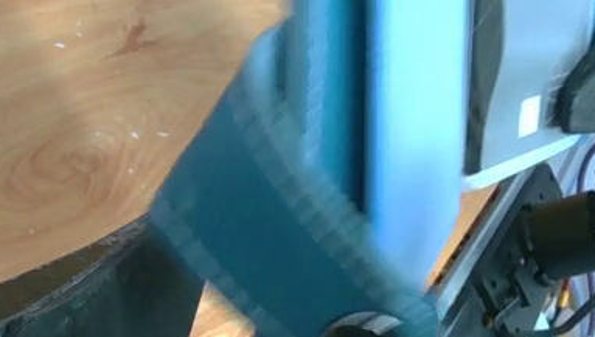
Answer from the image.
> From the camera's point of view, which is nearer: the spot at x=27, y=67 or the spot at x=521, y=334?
the spot at x=27, y=67
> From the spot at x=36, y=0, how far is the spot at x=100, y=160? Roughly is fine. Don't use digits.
three inches
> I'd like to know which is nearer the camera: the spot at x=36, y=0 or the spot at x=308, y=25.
the spot at x=308, y=25
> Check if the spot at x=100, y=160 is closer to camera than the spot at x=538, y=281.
yes
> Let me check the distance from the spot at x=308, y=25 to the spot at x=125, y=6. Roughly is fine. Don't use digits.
nine inches
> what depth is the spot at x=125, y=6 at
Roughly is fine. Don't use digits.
twelve inches
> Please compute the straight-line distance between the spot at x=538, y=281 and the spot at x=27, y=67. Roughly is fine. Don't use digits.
fifteen inches
